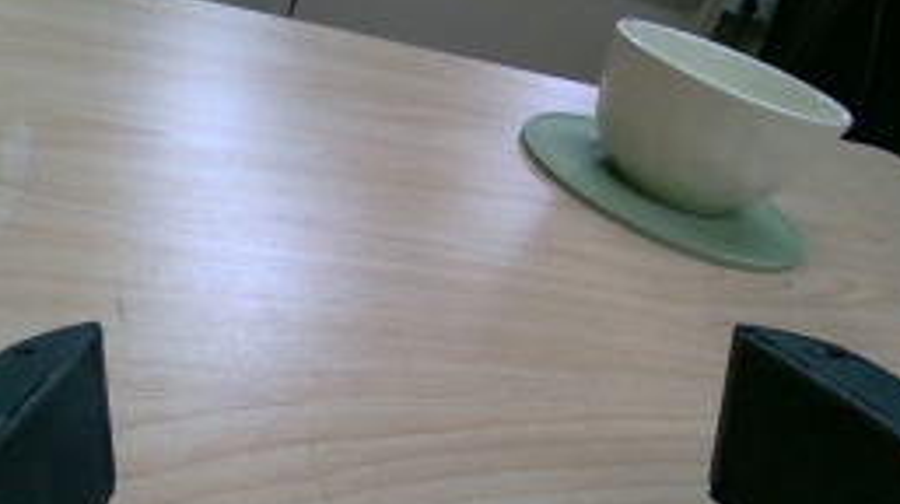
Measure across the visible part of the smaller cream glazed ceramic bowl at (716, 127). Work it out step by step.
Actual span ≈ 10.1 cm
Edge pixels: (599, 83), (802, 170)
Span in pixels = √((802 − 599)² + (170 − 83)²) = 221 px
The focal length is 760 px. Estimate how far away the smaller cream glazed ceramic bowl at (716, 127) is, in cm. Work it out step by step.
Distance from the camera = focal length × actual span / span in pixels = 760 × 10.1 / 221 = 34.7 cm
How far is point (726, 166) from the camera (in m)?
0.346
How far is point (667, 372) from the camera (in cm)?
26.0
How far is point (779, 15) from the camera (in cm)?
146.1
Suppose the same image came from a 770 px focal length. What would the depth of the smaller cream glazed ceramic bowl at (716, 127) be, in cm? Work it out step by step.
Distance from the camera = focal length × actual span / span in pixels = 770 × 10.1 / 221 = 35.2 cm
